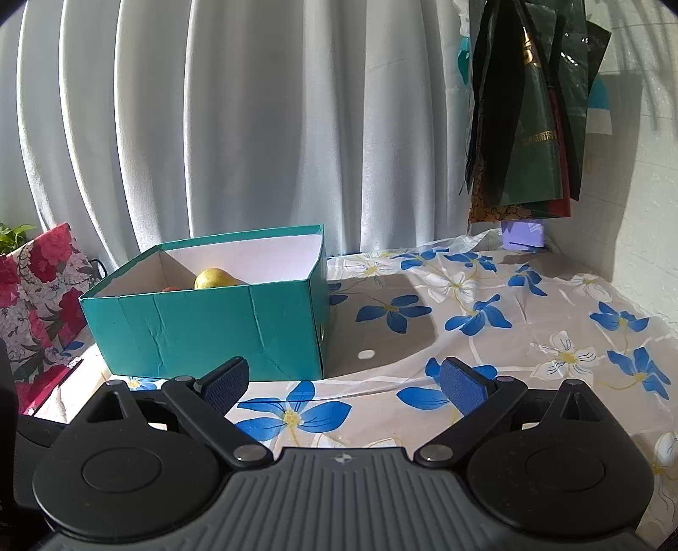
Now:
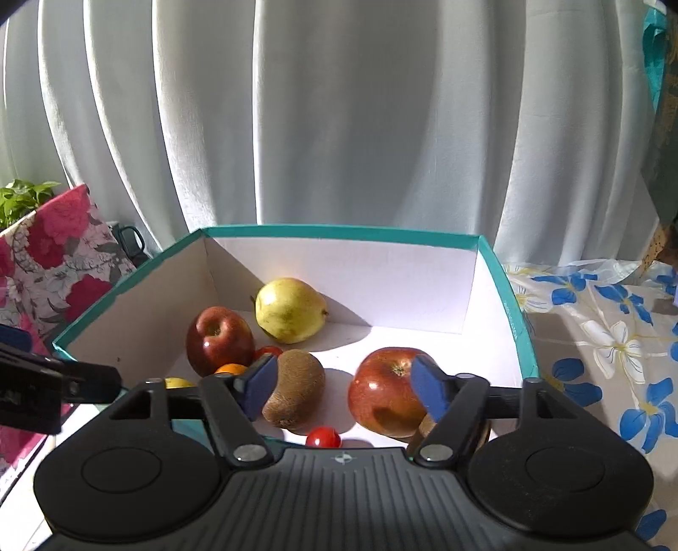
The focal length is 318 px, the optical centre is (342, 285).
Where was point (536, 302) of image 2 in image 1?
[386, 269]
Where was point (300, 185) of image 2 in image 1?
[218, 216]
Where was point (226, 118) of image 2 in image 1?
[167, 173]
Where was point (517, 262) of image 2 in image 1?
[379, 250]
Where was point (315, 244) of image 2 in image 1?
[228, 245]
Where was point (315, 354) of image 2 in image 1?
hidden
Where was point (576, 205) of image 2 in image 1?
[418, 200]
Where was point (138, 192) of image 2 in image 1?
[104, 230]
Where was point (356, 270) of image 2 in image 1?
[253, 257]
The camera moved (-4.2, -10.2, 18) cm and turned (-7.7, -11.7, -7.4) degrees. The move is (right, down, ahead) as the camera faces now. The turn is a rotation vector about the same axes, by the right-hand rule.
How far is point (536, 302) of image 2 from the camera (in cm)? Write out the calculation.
Same point in image 1: (386, 269)
Lens distortion: too large to triangulate
Depth ~ 33.6 cm
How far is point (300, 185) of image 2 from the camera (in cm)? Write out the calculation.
Same point in image 1: (218, 216)
Lens distortion: too large to triangulate
Depth ~ 40.1 cm
